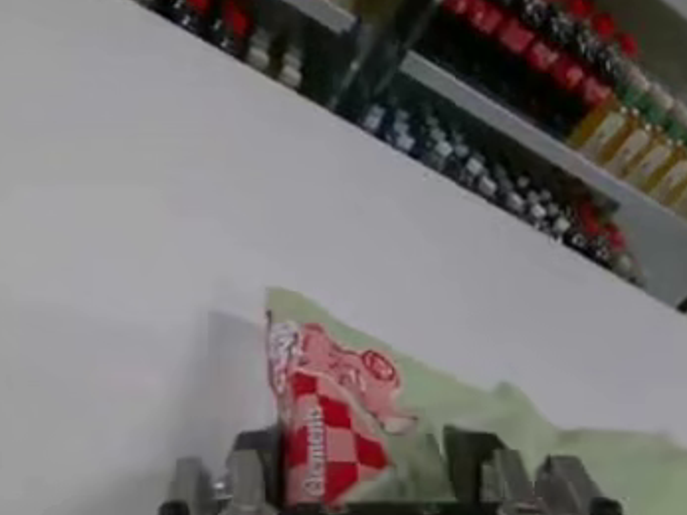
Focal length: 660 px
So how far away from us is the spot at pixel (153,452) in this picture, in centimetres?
About 20.6 centimetres.
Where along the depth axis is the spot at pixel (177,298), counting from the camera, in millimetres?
Close to 266 millimetres.
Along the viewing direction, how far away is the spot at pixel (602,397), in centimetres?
About 43.5 centimetres from the camera.
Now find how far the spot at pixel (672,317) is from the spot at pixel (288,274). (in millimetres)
Approximately 492 millimetres.
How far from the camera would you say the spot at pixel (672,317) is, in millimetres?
Close to 659 millimetres.
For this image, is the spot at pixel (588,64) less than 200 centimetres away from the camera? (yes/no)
Yes.
